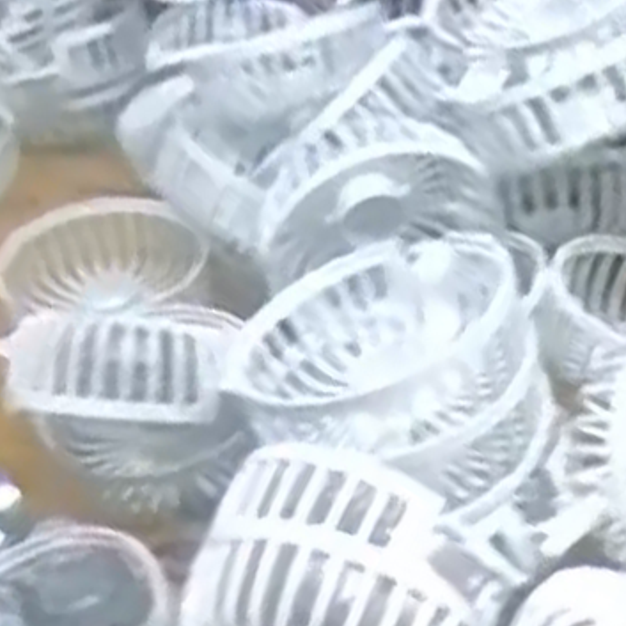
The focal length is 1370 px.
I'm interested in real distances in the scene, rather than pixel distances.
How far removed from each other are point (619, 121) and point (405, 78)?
0.285 feet

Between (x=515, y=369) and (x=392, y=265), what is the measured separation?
0.070m

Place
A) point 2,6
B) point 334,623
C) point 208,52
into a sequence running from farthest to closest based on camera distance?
point 2,6 > point 208,52 > point 334,623

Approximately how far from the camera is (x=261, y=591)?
14.38 inches

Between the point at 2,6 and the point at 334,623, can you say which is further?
the point at 2,6

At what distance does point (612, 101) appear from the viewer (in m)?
0.495

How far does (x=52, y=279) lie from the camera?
0.596m

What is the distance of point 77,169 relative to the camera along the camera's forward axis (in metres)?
0.739

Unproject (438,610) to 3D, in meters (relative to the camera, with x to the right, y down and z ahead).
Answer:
(0.034, 0.080, 0.365)

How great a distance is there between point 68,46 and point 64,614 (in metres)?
0.360

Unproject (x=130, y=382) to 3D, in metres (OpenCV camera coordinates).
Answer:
(-0.061, 0.023, 0.455)

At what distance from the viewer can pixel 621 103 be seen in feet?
1.624

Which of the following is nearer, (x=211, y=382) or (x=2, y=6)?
(x=211, y=382)

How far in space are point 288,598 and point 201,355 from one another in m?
0.124

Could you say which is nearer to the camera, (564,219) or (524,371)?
(524,371)

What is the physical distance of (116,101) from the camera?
709mm

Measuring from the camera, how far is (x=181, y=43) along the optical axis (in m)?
0.685

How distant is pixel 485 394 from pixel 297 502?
0.063 metres

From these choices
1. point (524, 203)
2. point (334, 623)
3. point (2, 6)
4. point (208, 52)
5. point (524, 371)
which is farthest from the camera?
point (2, 6)

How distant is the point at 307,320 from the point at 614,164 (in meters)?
0.157

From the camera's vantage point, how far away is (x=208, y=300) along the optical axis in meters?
0.578

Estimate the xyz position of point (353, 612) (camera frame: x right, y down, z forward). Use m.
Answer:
(0.011, 0.079, 0.358)

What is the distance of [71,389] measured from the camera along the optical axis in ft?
1.491
